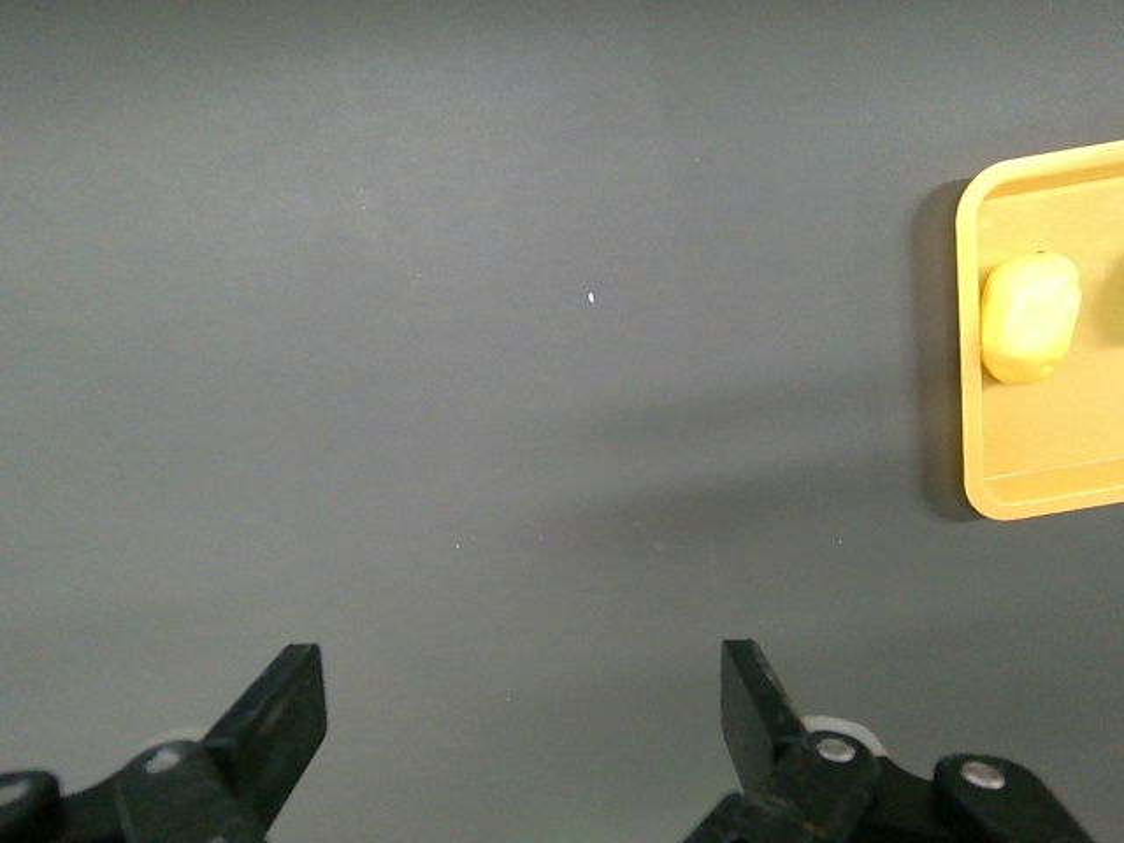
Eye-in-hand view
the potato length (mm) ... 90
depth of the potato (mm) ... 459
